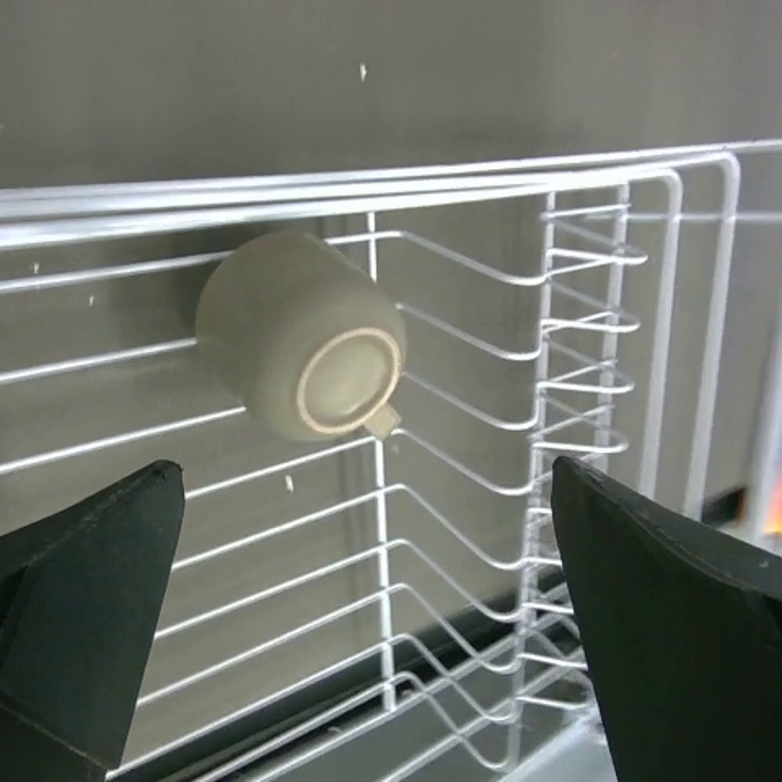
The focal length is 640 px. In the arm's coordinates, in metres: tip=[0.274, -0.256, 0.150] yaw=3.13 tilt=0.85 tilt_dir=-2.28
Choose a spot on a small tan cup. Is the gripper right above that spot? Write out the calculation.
Small tan cup: at (298, 333)
Going straight down, the gripper lands at: (170, 373)
Error right in the picture ~ 0.015 m
Error up in the picture ~ 0.024 m
Picture right, in the arm's axes = (cos(yaw), sin(yaw)) = (cos(3.13), sin(3.13)) = (-1.000, 0.012)
Picture up, in the arm's axes = (-sin(yaw), cos(yaw)) = (-0.012, -1.000)
Move = error right * picture right + error up * picture up = 0.015 * (-1.000, 0.012) + 0.024 * (-0.012, -1.000) = (-0.015, -0.024) m
New position = tip + move = (0.274, -0.256) + (-0.015, -0.024) = (0.259, -0.280) m
Distance to move = sqrt((-0.015)**2 + (-0.024)**2) = 0.028 m
Lined up (within 0.02 m)? 0.028 >= 0.02, so no
